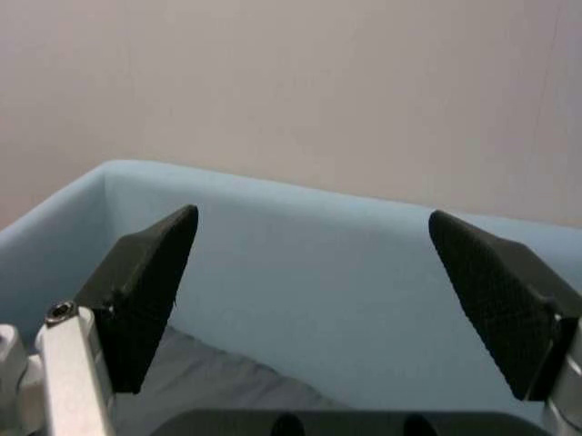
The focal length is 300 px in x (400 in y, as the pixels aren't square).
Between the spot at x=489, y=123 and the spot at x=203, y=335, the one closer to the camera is the spot at x=489, y=123.
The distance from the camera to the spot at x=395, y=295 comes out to 0.659 meters.
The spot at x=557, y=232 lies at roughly 0.573 meters from the camera.
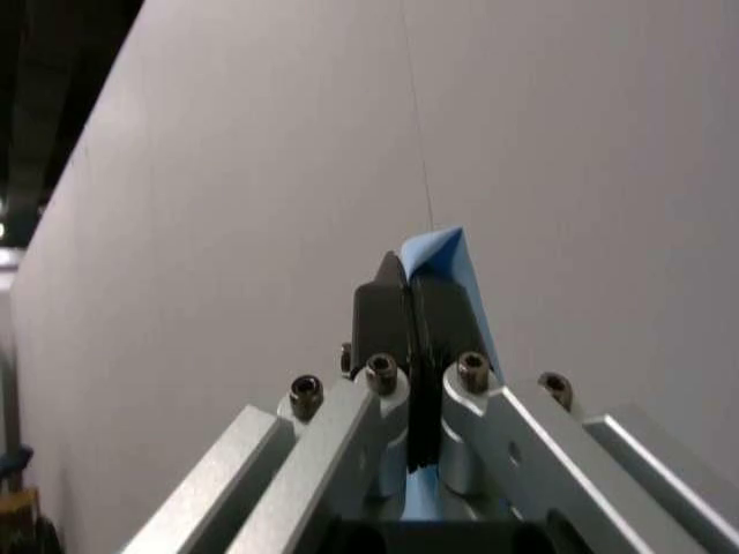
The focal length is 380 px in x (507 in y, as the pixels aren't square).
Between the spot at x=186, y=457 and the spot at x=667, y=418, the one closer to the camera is the spot at x=667, y=418.
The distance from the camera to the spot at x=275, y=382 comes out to 0.894 meters.
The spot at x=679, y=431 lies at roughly 0.399 meters from the camera.
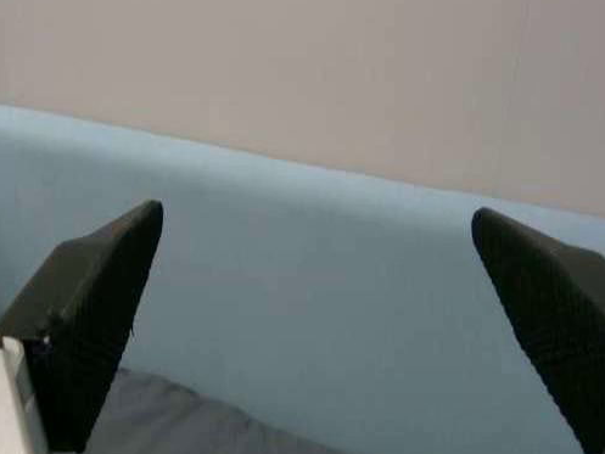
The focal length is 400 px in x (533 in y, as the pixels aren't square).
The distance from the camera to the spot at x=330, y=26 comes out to 0.698 meters.
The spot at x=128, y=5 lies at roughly 0.774 meters from the camera.
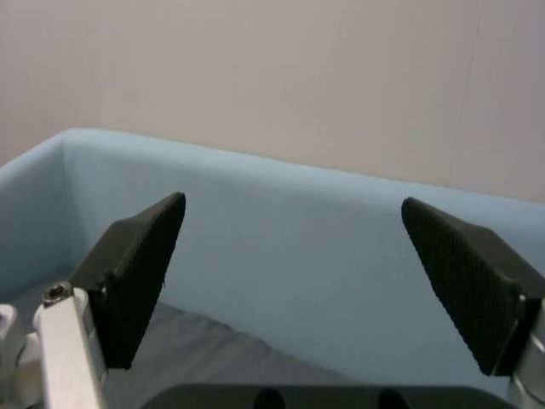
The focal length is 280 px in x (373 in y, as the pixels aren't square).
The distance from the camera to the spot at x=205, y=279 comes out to 0.839 meters.
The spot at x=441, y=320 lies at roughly 0.622 meters from the camera.
